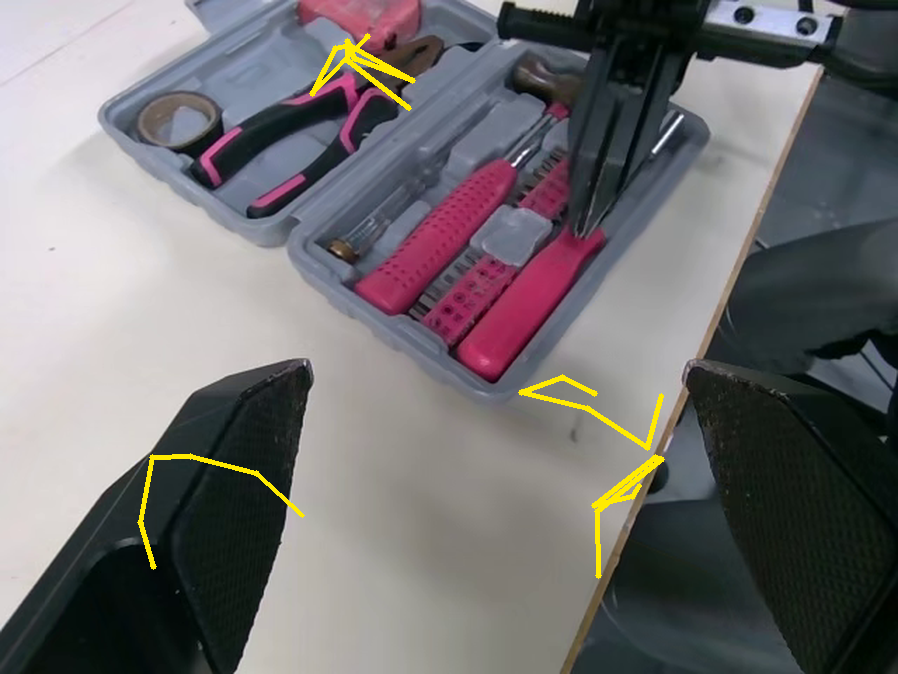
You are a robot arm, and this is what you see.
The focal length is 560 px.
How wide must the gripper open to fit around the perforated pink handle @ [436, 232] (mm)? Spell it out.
twenty-three millimetres
